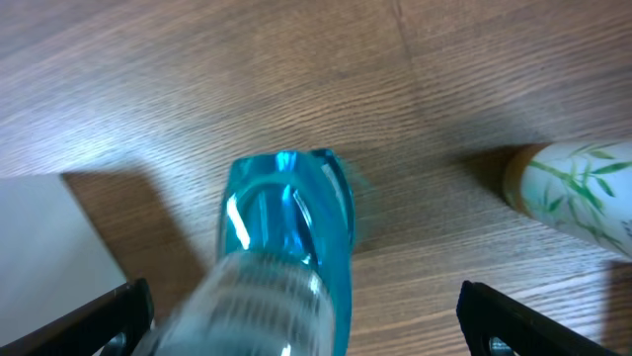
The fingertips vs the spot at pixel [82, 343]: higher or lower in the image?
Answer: higher
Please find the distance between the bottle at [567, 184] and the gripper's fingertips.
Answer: 0.122 meters
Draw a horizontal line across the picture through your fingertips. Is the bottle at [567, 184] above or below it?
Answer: above
